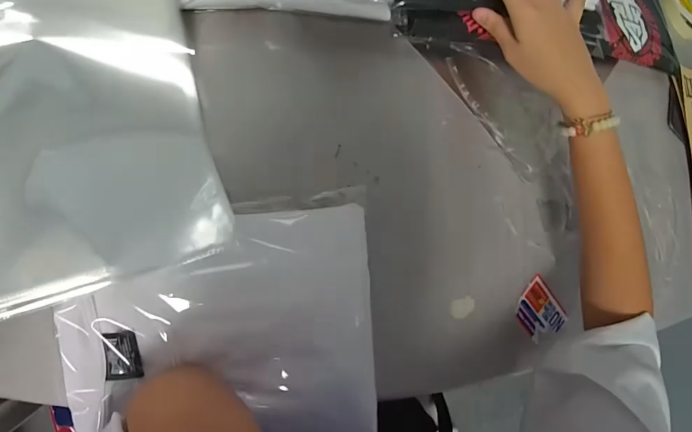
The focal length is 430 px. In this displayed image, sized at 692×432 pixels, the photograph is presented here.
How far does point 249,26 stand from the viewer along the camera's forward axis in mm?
354

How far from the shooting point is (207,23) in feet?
1.127

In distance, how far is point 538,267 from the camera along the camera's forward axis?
1.348ft

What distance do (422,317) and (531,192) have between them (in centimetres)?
16.7

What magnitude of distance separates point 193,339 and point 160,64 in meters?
0.218

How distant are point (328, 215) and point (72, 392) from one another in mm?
260

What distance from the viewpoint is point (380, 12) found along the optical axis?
336mm

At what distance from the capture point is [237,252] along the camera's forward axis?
322mm

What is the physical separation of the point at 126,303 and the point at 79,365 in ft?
0.228

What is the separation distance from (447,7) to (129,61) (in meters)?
0.274

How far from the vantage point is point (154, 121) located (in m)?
0.305

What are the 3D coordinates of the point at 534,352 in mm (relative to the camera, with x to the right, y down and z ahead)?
(201, 142, 407)

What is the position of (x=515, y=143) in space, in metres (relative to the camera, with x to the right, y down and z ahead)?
(0.173, -0.071, 0.409)

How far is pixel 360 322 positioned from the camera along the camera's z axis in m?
0.345

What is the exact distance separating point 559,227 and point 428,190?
6.17 inches

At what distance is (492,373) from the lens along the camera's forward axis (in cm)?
40.0

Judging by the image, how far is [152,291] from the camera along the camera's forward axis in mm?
301

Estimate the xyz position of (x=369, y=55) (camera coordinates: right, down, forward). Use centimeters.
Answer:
(2.4, -14.7, 37.9)
